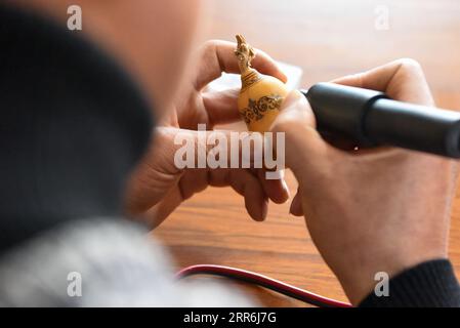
(1) distance from camera to the spot at pixel 223,93?
Solution: 63.2 cm
(2) Would you say the gourd or the spot at pixel 7,1 is farther from the camera?
Solution: The gourd
(3) Q: distance between the spot at pixel 7,1 and the gourd at pixel 257,91?
Solution: 23.5 cm
(4) Please tell me the depth of the spot at pixel 50,69 as seen from the camera.
Solution: 34.3 cm
(5) How far into the scene is the spot at pixel 227,154, counting from the camera?
Solution: 57.7 cm
